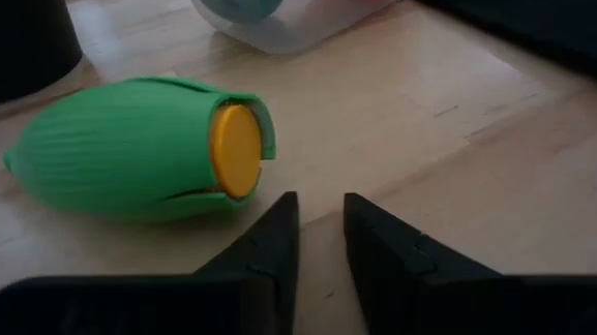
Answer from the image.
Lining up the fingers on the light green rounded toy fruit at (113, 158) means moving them 6 cm left and 2 cm up.
